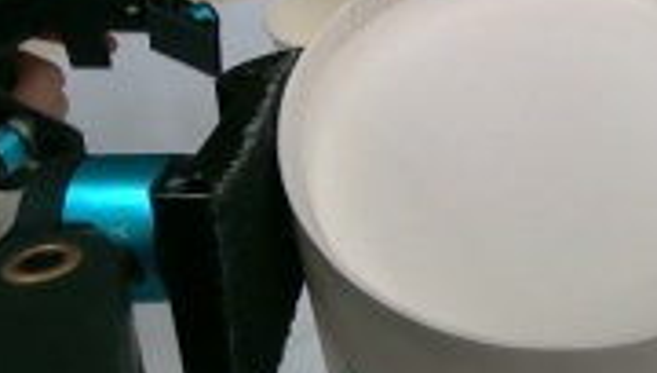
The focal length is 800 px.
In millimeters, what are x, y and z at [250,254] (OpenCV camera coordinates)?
(-7, 7, 84)

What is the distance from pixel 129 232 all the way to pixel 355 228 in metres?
0.023

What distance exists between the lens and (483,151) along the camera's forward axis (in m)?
0.086

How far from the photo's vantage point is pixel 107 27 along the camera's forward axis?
0.361 meters

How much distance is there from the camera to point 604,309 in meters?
0.073

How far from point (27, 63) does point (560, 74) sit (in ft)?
1.105

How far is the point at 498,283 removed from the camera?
0.076 meters

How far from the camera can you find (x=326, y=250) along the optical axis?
79 millimetres

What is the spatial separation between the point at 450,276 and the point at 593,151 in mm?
22

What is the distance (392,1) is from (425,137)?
2.2 cm

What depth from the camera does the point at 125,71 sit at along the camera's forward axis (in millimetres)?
584

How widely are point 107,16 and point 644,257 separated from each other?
0.318m

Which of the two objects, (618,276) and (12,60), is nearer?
(618,276)

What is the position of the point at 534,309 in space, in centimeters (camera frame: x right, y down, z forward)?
(2.0, 1.2, 7.4)

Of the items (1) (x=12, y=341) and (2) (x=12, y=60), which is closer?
(1) (x=12, y=341)

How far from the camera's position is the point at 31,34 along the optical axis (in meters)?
0.363

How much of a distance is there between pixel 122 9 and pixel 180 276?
0.966ft

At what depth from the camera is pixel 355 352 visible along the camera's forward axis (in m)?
0.085

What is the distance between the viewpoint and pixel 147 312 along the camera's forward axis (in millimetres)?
425

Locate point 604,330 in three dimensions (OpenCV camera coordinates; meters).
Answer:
(0.026, 0.013, 0.071)
